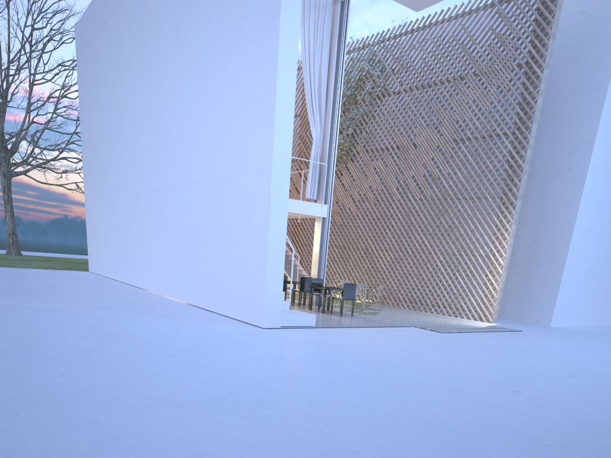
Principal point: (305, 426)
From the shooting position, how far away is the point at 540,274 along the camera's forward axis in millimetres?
7454

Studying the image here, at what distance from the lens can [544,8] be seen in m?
6.03

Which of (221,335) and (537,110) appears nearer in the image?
(221,335)

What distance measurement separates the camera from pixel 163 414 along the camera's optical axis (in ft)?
7.01

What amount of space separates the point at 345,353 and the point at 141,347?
5.01 ft

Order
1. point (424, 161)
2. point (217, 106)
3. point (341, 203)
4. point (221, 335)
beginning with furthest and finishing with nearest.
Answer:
point (341, 203) → point (424, 161) → point (217, 106) → point (221, 335)

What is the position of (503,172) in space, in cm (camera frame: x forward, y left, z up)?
(664, -268, 343)

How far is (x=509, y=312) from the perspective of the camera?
26.1ft

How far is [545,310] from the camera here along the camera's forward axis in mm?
7460

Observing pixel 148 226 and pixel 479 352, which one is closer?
pixel 479 352

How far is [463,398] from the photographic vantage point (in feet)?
9.34

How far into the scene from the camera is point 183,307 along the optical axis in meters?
5.90

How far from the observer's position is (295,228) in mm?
9945

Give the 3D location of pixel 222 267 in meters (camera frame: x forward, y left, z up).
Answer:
(5.33, 0.90, 1.73)

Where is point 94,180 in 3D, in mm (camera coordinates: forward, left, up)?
(9298, 3995, 4660)

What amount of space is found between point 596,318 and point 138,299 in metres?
7.19

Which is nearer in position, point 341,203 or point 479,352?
point 479,352

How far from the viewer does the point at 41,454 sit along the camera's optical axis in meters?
1.65

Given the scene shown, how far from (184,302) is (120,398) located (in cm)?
436

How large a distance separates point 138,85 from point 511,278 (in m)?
6.15

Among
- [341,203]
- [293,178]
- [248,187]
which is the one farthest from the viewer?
[293,178]

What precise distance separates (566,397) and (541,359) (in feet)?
4.86

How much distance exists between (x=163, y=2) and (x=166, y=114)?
1.15 meters
